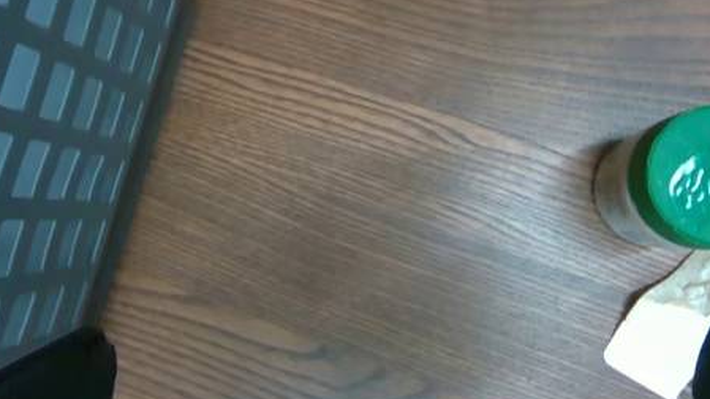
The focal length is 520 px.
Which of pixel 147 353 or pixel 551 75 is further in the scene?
pixel 147 353

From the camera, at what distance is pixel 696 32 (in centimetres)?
30.1

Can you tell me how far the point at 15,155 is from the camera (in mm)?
220

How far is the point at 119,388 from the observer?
34.9 centimetres

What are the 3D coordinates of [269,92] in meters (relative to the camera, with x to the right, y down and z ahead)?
(-0.056, -0.072, 0.345)

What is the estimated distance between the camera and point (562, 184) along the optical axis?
1.011 ft

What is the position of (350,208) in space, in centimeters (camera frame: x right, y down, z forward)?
(-0.2, 0.5, 33.0)

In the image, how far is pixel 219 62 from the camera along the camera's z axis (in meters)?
0.353

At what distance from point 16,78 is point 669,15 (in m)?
0.352

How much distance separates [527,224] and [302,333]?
0.155 m

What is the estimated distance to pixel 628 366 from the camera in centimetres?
29.2

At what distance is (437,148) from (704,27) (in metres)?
0.183

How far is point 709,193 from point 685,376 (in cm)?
12.4

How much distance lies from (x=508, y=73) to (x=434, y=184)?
0.085m

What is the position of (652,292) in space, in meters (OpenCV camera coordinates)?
(0.173, 0.054, 0.289)

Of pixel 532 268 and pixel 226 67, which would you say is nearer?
pixel 532 268

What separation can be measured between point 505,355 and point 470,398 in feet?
0.108

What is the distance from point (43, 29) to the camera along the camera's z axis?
215 millimetres

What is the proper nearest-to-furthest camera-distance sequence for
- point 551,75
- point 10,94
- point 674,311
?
point 10,94 < point 674,311 < point 551,75

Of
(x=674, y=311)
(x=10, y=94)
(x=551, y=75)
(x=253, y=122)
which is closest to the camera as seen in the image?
(x=10, y=94)

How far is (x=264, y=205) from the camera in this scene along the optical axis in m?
0.340

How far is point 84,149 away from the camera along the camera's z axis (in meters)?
0.265

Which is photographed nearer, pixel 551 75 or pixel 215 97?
pixel 551 75
